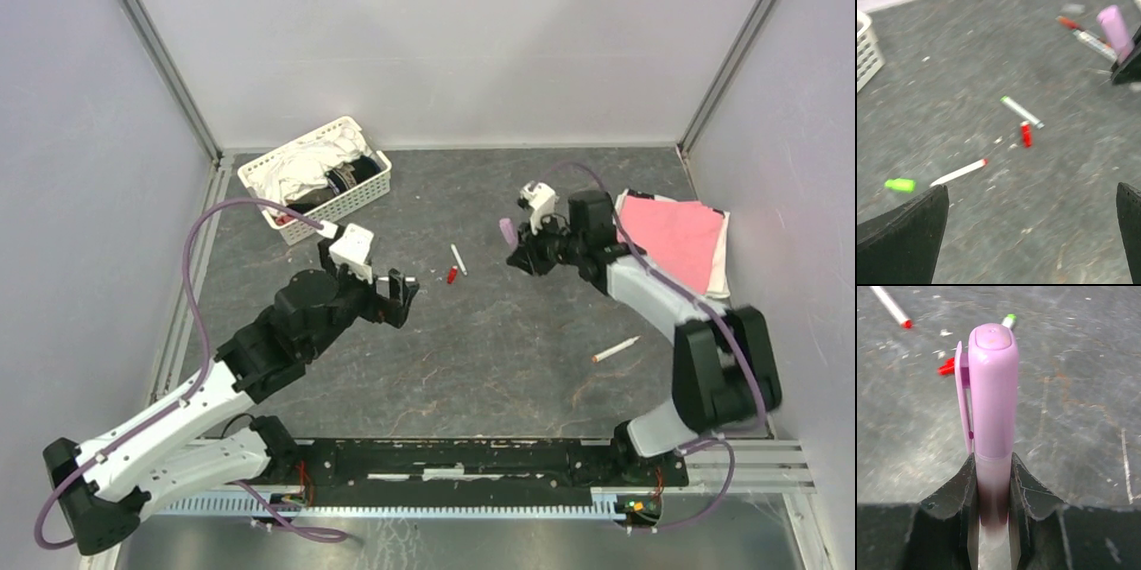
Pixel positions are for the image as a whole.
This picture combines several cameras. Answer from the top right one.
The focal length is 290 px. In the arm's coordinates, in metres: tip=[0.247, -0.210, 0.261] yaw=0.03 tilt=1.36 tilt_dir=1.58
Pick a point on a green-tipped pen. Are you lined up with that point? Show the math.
Green-tipped pen: at (1021, 112)
Spot straight below the gripper: (1018, 259)
Gap right in the image ≈ 0.003 m
Gap up in the image ≈ 0.220 m
Image right, in the arm's axes = (cos(yaw), sin(yaw)) = (cos(0.03), sin(0.03)) = (1.000, 0.030)
Image up, in the arm's axes = (-sin(yaw), cos(yaw)) = (-0.030, 1.000)
Move = gap right × image right + gap up × image up = 0.003 × (1.000, 0.030) + 0.220 × (-0.030, 1.000) = (-0.004, 0.220) m
New position = tip + move = (0.247, -0.210) + (-0.004, 0.220) = (0.243, 0.010) m
Distance to move = √((-0.004)² + 0.220²) = 0.220 m
Lined up (within 0.02 m)? 0.220 ≥ 0.02, so no
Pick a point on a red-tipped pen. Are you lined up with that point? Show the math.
Red-tipped pen: at (960, 172)
Spot straight below the gripper: (1018, 259)
Gap right in the image ≈ -0.084 m
Gap up in the image ≈ 0.115 m
Image right, in the arm's axes = (cos(yaw), sin(yaw)) = (cos(0.03), sin(0.03)) = (1.000, 0.030)
Image up, in the arm's axes = (-sin(yaw), cos(yaw)) = (-0.030, 1.000)
Move = gap right × image right + gap up × image up = -0.084 × (1.000, 0.030) + 0.115 × (-0.030, 1.000) = (-0.087, 0.112) m
New position = tip + move = (0.247, -0.210) + (-0.087, 0.112) = (0.160, -0.098) m
Distance to move = √((-0.087)² + 0.112²) = 0.142 m
Lined up (within 0.02 m)? 0.142 ≥ 0.02, so no
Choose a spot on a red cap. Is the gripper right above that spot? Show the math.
Red cap: at (1025, 134)
Spot straight below the gripper: (1018, 259)
Gap right in the image ≈ 0.007 m
Gap up in the image ≈ 0.176 m
Image right, in the arm's axes = (cos(yaw), sin(yaw)) = (cos(0.03), sin(0.03)) = (1.000, 0.030)
Image up, in the arm's axes = (-sin(yaw), cos(yaw)) = (-0.030, 1.000)
Move = gap right × image right + gap up × image up = 0.007 × (1.000, 0.030) + 0.176 × (-0.030, 1.000) = (0.002, 0.176) m
New position = tip + move = (0.247, -0.210) + (0.002, 0.176) = (0.249, -0.034) m
Distance to move = √(0.002² + 0.176²) = 0.176 m
Lined up (within 0.02 m)? 0.176 ≥ 0.02, so no
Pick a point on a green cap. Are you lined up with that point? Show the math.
Green cap: at (900, 185)
Spot straight below the gripper: (1018, 259)
Gap right in the image ≈ -0.160 m
Gap up in the image ≈ 0.092 m
Image right, in the arm's axes = (cos(yaw), sin(yaw)) = (cos(0.03), sin(0.03)) = (1.000, 0.030)
Image up, in the arm's axes = (-sin(yaw), cos(yaw)) = (-0.030, 1.000)
Move = gap right × image right + gap up × image up = -0.160 × (1.000, 0.030) + 0.092 × (-0.030, 1.000) = (-0.163, 0.087) m
New position = tip + move = (0.247, -0.210) + (-0.163, 0.087) = (0.084, -0.123) m
Distance to move = √((-0.163)² + 0.087²) = 0.185 m
Lined up (within 0.02 m)? 0.185 ≥ 0.02, so no
